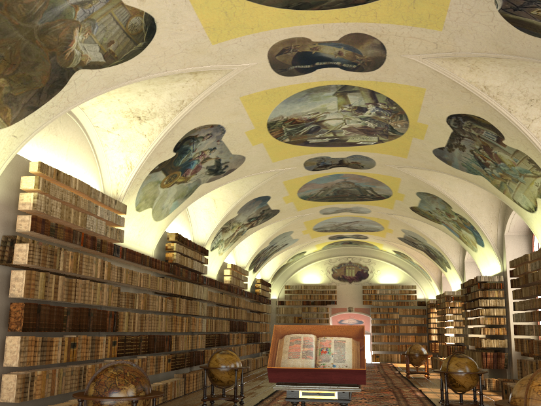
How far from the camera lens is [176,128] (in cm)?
1369

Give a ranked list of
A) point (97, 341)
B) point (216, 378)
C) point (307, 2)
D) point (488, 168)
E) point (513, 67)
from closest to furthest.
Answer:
point (307, 2), point (513, 67), point (97, 341), point (216, 378), point (488, 168)

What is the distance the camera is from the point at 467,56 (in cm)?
1102

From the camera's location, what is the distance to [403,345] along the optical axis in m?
36.0

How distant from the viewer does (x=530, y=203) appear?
15134 mm

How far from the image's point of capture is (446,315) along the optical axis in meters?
27.3

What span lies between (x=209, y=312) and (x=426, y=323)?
19890 mm

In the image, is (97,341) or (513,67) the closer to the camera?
(513,67)

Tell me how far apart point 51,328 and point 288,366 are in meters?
5.19

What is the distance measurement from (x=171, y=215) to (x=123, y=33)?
8.41m

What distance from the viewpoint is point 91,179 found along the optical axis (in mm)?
13690

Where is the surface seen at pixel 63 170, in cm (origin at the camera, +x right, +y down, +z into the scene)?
(-439, -68, 1237)

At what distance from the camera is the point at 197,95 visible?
12.9m

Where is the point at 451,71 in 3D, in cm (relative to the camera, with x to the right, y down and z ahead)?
(367, -268, 1183)

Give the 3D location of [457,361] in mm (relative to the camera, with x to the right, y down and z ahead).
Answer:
(4449, 3772, 13650)

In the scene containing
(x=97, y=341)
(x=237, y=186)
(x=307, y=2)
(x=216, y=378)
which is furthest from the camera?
(x=237, y=186)

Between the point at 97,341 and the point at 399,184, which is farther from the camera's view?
the point at 399,184

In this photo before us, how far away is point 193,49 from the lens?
11037mm

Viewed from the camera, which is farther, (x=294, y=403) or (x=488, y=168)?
(x=488, y=168)

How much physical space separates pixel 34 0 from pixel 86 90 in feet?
8.00

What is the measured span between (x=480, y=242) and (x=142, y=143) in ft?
44.5

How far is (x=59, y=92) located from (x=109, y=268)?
4.43 m

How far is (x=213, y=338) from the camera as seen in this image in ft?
72.1
